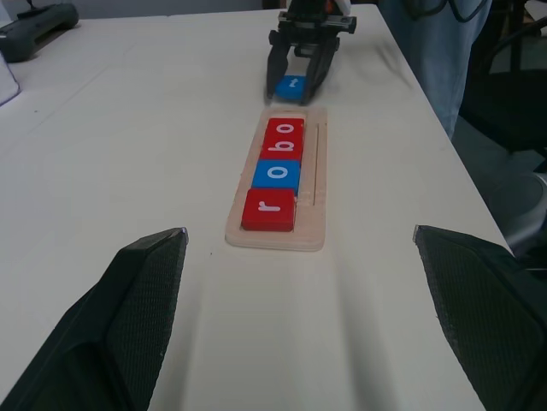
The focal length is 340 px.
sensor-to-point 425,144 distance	24.9 cm
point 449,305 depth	8.5 cm
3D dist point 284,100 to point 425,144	13.0 cm
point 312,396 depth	13.0 cm
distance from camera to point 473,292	7.5 cm
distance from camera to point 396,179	22.3 cm
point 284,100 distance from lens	30.9 cm
